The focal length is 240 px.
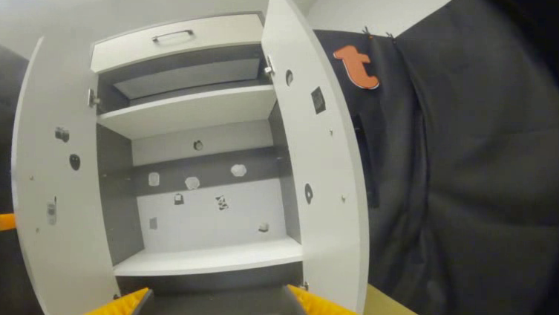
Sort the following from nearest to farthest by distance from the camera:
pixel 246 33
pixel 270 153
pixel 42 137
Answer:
pixel 42 137 → pixel 246 33 → pixel 270 153

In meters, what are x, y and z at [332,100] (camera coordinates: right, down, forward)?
(0.072, -0.084, 0.300)

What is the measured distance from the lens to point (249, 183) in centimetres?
79.7

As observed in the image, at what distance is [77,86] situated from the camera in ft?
1.24

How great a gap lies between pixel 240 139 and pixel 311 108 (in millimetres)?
481

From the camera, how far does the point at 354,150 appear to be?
0.28 metres

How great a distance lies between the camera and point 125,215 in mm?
583

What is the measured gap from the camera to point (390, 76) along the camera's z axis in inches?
40.95

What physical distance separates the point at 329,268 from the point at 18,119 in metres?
0.57

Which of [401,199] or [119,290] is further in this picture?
[401,199]

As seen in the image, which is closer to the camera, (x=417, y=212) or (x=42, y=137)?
(x=42, y=137)

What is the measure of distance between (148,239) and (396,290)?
1195 millimetres

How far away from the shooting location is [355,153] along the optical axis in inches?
11.10

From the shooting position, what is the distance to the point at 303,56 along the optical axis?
13.83 inches

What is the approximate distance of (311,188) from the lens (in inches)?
16.74

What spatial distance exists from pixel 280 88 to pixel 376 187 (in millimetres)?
663

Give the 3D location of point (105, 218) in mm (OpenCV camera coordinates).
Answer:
(-418, 160, 445)

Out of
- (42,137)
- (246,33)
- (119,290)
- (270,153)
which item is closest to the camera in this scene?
(42,137)

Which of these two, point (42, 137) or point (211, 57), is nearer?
point (42, 137)

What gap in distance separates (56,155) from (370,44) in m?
1.40

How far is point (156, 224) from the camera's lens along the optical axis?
0.72 metres

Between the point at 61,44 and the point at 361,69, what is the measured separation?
114.0 centimetres

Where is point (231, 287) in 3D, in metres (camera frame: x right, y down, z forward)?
(-0.144, 0.512, 0.708)
